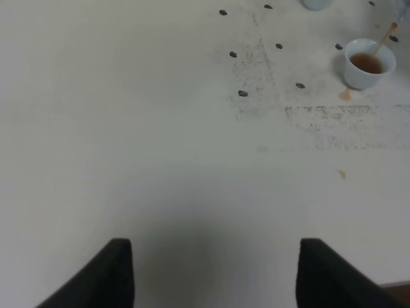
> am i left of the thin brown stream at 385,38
Yes
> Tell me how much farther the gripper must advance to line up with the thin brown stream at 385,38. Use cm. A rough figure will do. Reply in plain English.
Close to 36 cm.
